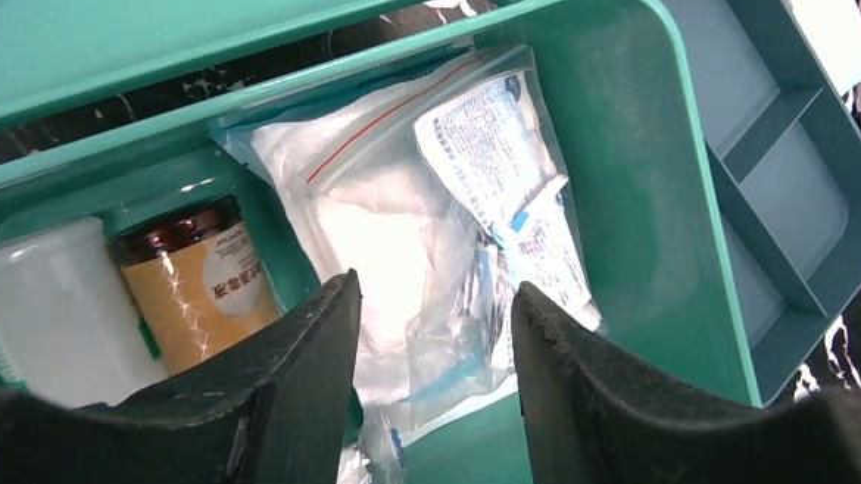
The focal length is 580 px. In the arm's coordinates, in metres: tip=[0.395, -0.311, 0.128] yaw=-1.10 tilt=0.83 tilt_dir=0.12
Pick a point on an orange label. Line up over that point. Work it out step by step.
Orange label: at (203, 296)
Spot straight below the gripper: (393, 264)
Offset right in the image ≈ -0.057 m
Offset up in the image ≈ -0.013 m
Image right, in the arm's axes = (cos(yaw), sin(yaw)) = (cos(-1.10), sin(-1.10)) = (0.454, -0.891)
Image up, in the arm's axes = (-sin(yaw), cos(yaw)) = (0.891, 0.454)
Move = offset right × image right + offset up × image up = -0.057 × (0.454, -0.891) + (-0.013) × (0.891, 0.454) = (-0.037, 0.045) m
New position = tip + move = (0.395, -0.311) + (-0.037, 0.045) = (0.358, -0.266) m
Length of the move = √((-0.037)² + 0.045²) = 0.058 m
Lined up already (within 0.02 m)? 0.058 ≥ 0.02, so no
